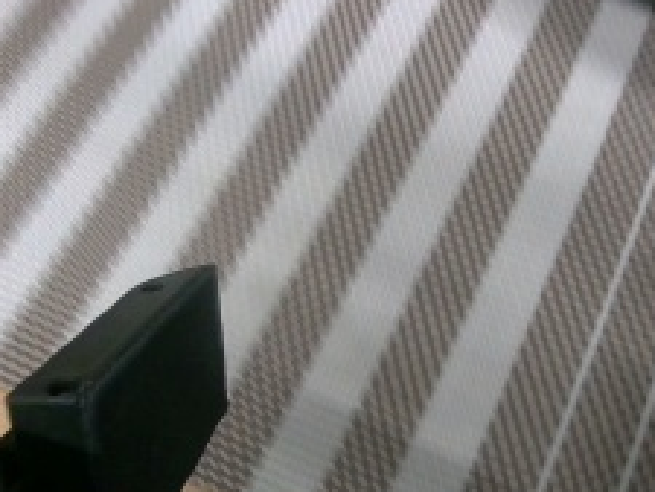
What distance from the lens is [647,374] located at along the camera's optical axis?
0.107 meters

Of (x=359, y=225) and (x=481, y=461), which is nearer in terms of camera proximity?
(x=481, y=461)

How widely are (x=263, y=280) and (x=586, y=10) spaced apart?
94mm

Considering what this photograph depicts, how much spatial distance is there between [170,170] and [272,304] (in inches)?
1.50

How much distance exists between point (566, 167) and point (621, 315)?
32 millimetres

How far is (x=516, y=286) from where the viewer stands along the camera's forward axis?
11.7 cm

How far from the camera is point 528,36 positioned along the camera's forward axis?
0.453ft

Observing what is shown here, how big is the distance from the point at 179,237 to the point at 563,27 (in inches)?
3.73

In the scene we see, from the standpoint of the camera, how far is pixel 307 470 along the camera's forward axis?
111 mm

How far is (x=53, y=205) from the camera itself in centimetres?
14.0

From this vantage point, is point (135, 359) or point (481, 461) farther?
point (481, 461)

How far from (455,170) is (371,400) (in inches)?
1.95

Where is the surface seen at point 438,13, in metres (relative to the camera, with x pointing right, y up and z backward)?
(0.025, 0.053, -0.144)

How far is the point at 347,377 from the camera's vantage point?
0.380 feet

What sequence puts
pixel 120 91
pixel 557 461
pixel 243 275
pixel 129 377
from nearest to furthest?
pixel 129 377, pixel 557 461, pixel 243 275, pixel 120 91

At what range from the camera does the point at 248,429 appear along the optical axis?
4.53 inches

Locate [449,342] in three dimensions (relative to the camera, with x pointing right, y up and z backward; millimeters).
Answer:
(23, -18, -115)

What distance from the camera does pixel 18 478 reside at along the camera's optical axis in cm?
6.5

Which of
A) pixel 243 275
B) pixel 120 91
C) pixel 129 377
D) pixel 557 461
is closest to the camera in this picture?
pixel 129 377

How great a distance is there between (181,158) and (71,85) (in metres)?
0.034

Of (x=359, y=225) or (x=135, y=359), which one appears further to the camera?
(x=359, y=225)

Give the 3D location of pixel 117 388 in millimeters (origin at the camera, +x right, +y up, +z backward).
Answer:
(-21, -15, -68)

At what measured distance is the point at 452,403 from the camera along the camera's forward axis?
0.111m
